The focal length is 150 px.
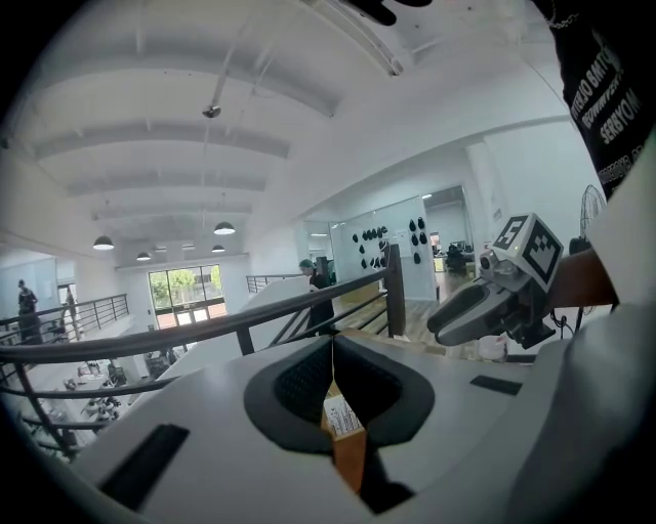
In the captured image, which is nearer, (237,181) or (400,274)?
(400,274)

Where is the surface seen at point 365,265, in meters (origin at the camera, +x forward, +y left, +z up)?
(4.226, -0.993, -0.123)

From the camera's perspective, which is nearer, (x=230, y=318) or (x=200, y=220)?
(x=230, y=318)

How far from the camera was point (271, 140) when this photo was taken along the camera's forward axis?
8.501 ft

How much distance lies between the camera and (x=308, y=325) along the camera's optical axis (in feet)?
8.22

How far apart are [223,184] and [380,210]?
409.1cm

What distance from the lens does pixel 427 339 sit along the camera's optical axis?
1682 mm

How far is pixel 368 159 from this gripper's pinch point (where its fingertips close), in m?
2.19

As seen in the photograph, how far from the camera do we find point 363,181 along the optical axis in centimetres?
192.6

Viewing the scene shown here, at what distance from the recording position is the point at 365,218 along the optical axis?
4053 mm

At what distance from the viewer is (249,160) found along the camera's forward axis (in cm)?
295.6

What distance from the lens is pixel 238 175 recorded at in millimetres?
3390

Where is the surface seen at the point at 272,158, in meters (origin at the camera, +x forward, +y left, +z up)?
(3.125, 1.349, 2.430)

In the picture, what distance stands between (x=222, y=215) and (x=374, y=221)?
5.20 metres

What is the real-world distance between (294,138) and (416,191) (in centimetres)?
279.3

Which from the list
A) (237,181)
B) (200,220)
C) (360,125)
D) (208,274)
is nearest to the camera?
(360,125)

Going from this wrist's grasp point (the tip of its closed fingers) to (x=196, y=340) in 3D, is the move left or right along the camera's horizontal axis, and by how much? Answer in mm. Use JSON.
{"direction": "left", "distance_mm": 560}

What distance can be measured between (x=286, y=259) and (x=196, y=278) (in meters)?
4.54

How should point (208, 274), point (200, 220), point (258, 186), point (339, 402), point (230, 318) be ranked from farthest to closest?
1. point (208, 274)
2. point (200, 220)
3. point (258, 186)
4. point (230, 318)
5. point (339, 402)

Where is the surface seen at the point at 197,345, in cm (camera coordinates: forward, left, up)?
(141.5, 162.1, -103.7)

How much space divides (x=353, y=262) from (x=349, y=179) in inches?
109.00

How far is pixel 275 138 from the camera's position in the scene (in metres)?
2.56

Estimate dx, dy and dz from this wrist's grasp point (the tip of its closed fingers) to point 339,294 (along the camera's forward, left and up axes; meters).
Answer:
(0.947, -0.063, -0.177)

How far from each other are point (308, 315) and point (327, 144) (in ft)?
9.49

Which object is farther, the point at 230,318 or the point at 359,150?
the point at 359,150

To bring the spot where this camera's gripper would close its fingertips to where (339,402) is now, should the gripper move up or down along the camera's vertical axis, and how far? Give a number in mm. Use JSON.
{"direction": "down", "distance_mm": 317}

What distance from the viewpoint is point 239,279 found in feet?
19.58
